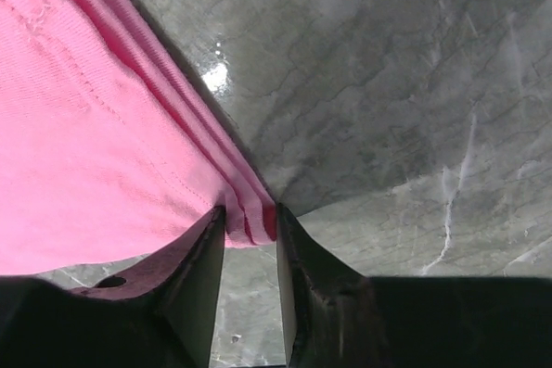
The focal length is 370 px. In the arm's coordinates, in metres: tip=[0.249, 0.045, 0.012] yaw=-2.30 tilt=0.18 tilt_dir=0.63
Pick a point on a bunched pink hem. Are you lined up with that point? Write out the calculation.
Bunched pink hem: pixel (253, 225)
Where the gripper would land: (249, 214)
Error right in the image ≈ 0.002 m
Error up in the image ≈ -0.004 m
Image right, in the arm's axes = (cos(yaw), sin(yaw)) = (cos(-2.30), sin(-2.30)) = (-0.666, -0.746)
Image up, in the arm's axes = (-sin(yaw), cos(yaw)) = (0.746, -0.666)
Move = error right × image right + error up × image up = 0.002 × (-0.666, -0.746) + (-0.004) × (0.746, -0.666) = (-0.004, 0.001) m
Target = tip + move = (0.249, 0.045) + (-0.004, 0.001) = (0.245, 0.046) m
Distance to move = √((-0.004)² + 0.001²) = 0.004 m
Lined up (within 0.02 m)? 0.004 < 0.02, so yes
